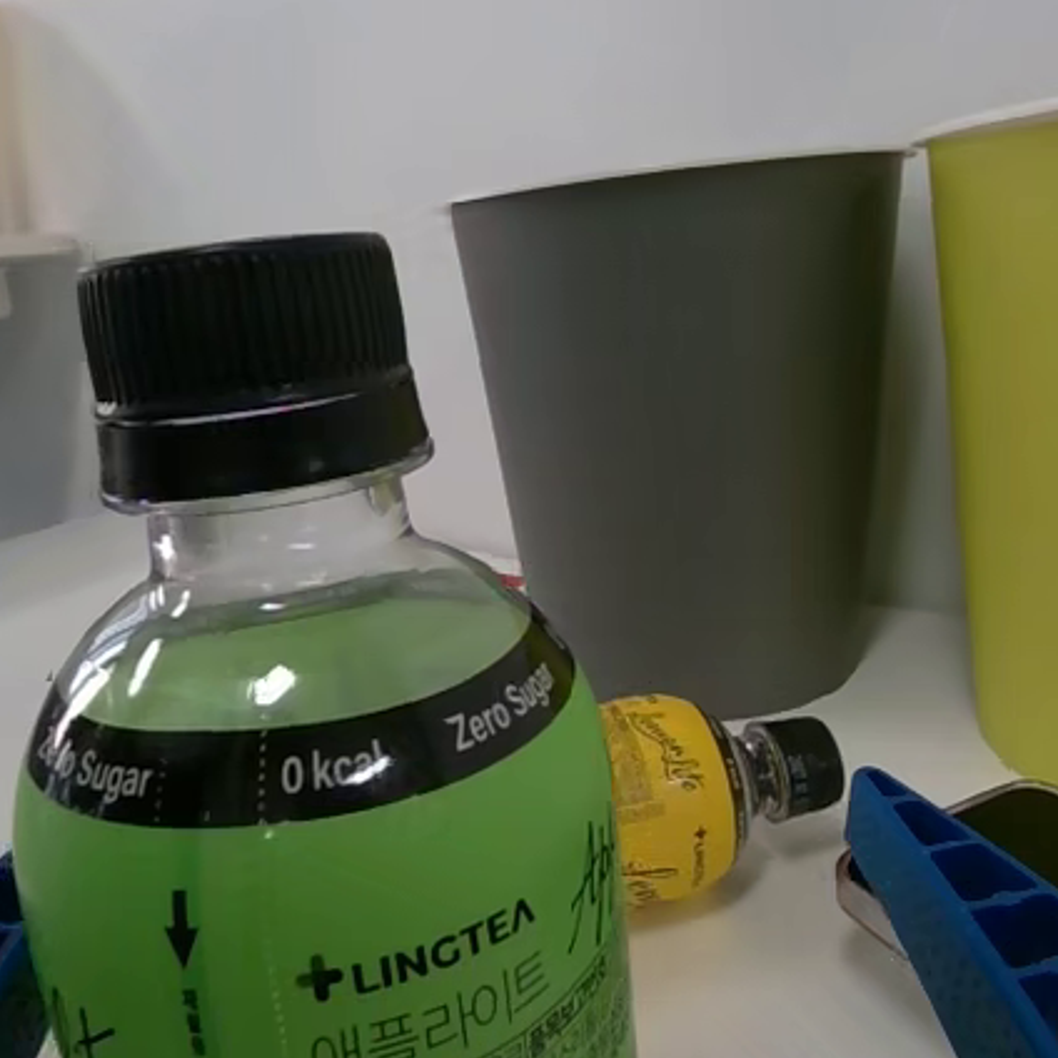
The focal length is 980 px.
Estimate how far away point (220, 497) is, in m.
0.108
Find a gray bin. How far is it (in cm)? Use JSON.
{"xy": [689, 410], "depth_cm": 38.1}
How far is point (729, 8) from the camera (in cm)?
48.7
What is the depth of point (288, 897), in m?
0.096
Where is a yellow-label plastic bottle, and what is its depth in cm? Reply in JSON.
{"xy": [669, 817], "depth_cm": 28.9}
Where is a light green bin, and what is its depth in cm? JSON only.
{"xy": [1031, 420], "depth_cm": 31.3}
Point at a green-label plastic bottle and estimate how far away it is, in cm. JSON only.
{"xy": [343, 894], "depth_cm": 9.7}
